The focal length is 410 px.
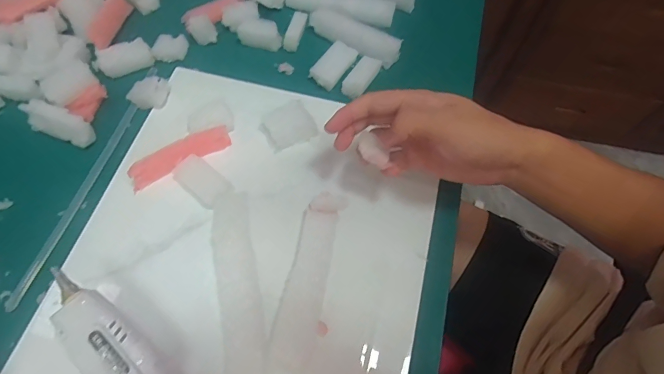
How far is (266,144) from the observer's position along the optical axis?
40.0 centimetres

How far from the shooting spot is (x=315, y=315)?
33.3 centimetres

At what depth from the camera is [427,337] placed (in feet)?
1.10

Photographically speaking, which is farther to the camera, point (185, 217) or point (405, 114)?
point (185, 217)

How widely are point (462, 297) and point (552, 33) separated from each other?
75.5 centimetres

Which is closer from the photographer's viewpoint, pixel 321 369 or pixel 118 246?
pixel 321 369

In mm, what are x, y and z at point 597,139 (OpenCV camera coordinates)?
(850, -153, 1318)

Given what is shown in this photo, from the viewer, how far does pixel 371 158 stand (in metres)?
0.33

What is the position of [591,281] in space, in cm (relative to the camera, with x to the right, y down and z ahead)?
(29.2, 10.6, 46.7)

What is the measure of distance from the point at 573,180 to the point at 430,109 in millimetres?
129

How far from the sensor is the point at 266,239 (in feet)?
1.18

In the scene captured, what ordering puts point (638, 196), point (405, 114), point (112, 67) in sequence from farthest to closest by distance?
point (112, 67) > point (638, 196) > point (405, 114)

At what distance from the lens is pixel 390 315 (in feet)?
1.10

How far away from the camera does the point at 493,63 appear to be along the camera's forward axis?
114.1cm

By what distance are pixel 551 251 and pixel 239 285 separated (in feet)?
1.22

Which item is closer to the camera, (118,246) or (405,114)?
(405,114)

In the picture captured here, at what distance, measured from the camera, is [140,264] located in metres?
0.35

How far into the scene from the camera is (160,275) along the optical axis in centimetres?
34.9

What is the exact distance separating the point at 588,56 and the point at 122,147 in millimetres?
1094

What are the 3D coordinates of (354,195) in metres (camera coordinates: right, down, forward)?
(0.020, 0.008, 0.382)

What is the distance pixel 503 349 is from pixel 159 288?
473mm

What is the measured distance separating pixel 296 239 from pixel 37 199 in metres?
0.25

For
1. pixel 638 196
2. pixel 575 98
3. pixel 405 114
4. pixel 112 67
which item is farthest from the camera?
pixel 575 98
